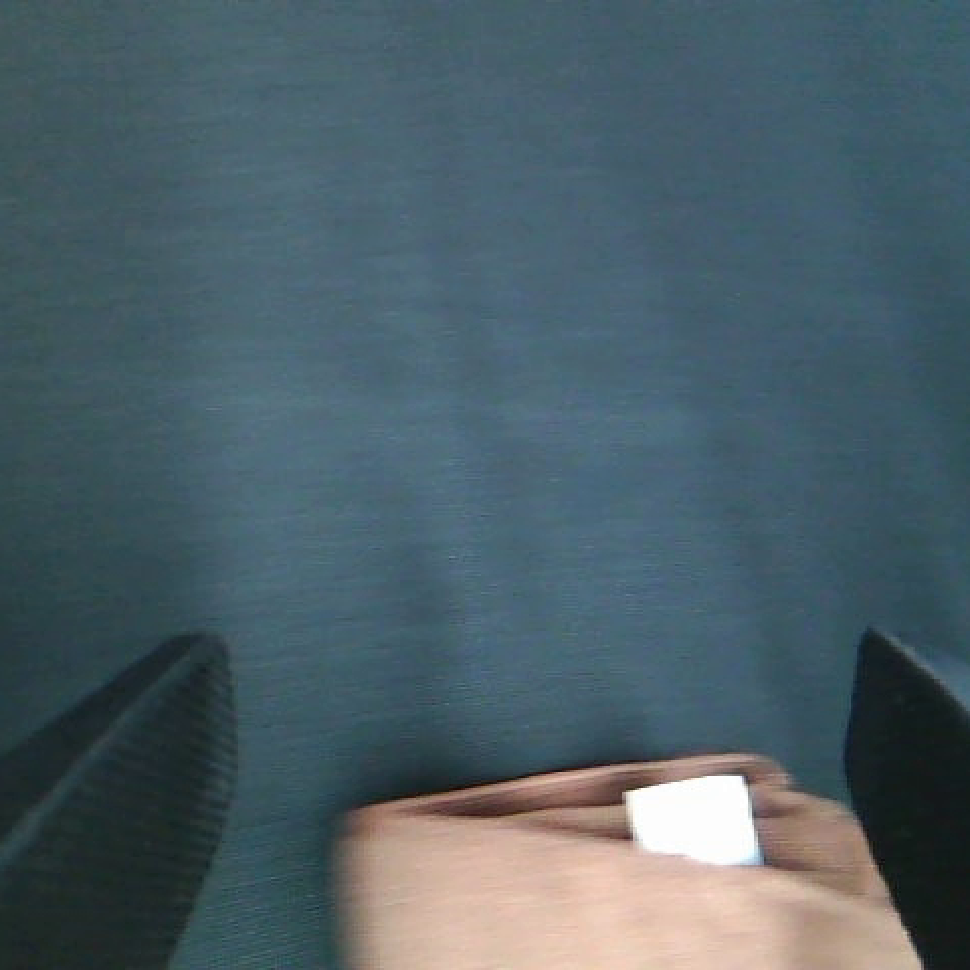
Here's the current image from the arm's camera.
Given the wrist camera frame, should the end effector be moved up or down to point directly at the towel at pixel (566,898)? Answer in a sentence. For pointing at the towel at pixel (566,898), the required shift in the wrist image is down.
Measured only along the gripper's pointing direction, how far away from the fingertips is the towel at pixel (566,898)? Round it. Answer in a sentence. Counting only the direction the gripper points, the towel at pixel (566,898) is ahead of the jaw tips by 13cm.
Quick one: lateral offset from the jaws to the towel at pixel (566,898)? Round it. Answer in a sentence. The off-center distance of the towel at pixel (566,898) from the gripper centerline is 1cm right.
